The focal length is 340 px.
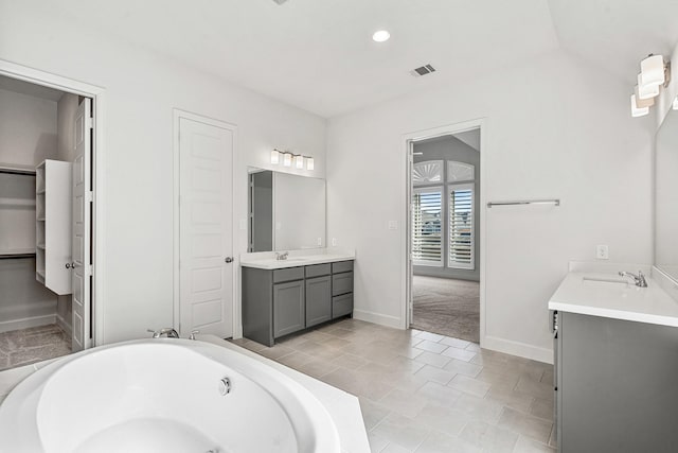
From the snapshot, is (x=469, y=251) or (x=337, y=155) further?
(x=469, y=251)

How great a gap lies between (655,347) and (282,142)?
149 inches

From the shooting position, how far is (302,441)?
123 centimetres

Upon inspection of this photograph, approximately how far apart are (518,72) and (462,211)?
4.65 m

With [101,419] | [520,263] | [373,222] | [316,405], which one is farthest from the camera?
[373,222]

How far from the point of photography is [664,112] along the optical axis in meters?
2.19

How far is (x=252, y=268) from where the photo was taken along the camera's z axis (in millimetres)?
3643

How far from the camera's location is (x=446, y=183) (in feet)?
25.6

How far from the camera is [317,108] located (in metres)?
4.45

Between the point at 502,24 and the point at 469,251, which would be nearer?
the point at 502,24

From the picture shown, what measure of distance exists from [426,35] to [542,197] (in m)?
1.76

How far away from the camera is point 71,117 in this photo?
3623mm

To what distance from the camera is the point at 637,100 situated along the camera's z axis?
2.30m

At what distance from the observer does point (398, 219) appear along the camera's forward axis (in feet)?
13.5

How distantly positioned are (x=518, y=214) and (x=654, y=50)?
152 centimetres

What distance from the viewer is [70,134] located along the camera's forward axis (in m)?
3.61

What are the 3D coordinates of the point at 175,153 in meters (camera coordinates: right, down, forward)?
(-1.52, -0.68, 3.16)

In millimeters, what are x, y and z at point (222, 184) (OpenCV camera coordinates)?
(-1212, -443, 3553)

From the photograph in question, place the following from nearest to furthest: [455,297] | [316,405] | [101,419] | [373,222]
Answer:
1. [316,405]
2. [101,419]
3. [373,222]
4. [455,297]

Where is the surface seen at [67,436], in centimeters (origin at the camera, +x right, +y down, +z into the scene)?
(-136, 105, 170)

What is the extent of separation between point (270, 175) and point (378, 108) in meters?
1.59

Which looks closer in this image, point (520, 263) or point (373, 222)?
point (520, 263)

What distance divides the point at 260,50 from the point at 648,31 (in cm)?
275
